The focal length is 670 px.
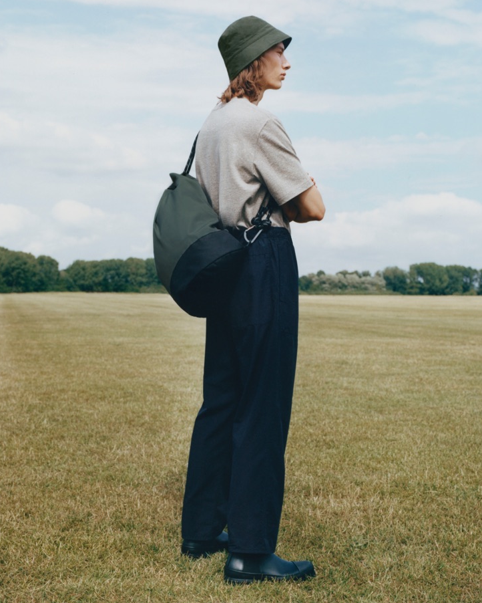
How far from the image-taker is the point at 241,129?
2.87 m

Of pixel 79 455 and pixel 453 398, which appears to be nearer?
pixel 79 455

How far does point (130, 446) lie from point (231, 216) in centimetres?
309

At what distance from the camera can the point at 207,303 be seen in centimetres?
294

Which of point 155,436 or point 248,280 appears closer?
point 248,280

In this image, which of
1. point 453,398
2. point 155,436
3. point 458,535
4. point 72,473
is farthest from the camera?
point 453,398

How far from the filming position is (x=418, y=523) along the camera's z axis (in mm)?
3679

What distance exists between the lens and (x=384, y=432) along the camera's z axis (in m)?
6.22

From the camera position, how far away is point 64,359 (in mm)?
12179

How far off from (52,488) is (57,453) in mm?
959

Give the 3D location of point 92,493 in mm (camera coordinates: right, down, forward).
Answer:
(-932, 1201, 4216)

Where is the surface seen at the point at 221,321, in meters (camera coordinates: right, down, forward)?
(-0.09, 0.09, 3.08)

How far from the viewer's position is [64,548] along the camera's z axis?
3291 mm

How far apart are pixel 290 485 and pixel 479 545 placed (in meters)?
1.39

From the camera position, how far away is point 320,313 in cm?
3401

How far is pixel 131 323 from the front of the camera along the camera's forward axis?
2324 cm

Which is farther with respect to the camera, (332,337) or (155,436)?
(332,337)

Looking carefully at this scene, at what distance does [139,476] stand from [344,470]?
1448 millimetres

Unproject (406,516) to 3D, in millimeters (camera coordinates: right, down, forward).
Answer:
(947, 1225, 3811)

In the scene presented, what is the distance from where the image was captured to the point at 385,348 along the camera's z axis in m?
15.1

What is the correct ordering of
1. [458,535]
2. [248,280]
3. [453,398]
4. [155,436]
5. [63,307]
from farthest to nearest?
1. [63,307]
2. [453,398]
3. [155,436]
4. [458,535]
5. [248,280]

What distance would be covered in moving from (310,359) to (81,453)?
7582 millimetres

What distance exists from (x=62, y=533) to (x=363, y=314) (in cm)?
3183
